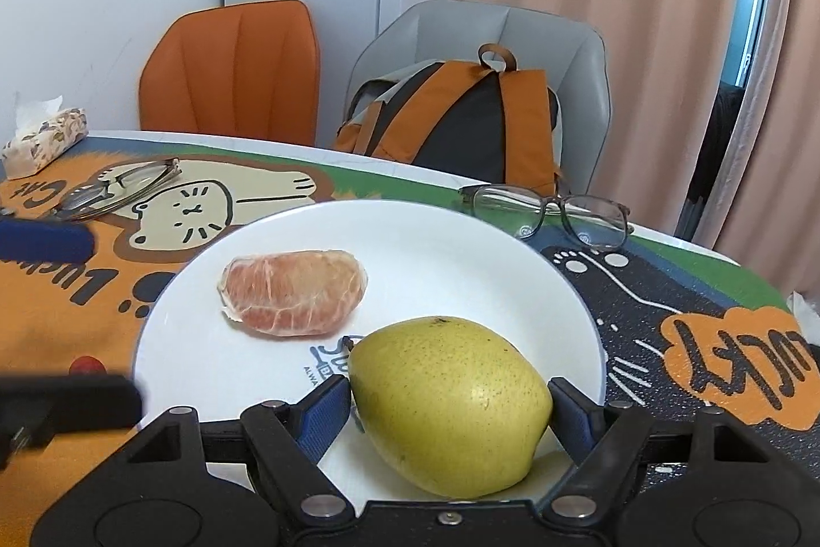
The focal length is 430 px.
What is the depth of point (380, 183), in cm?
36.0
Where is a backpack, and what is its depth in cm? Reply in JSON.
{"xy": [477, 121], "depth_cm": 58.6}
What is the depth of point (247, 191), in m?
0.332
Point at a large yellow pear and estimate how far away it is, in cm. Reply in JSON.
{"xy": [454, 407], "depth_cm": 10.6}
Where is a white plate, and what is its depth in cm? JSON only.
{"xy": [429, 260], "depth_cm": 23.9}
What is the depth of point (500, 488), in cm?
10.8
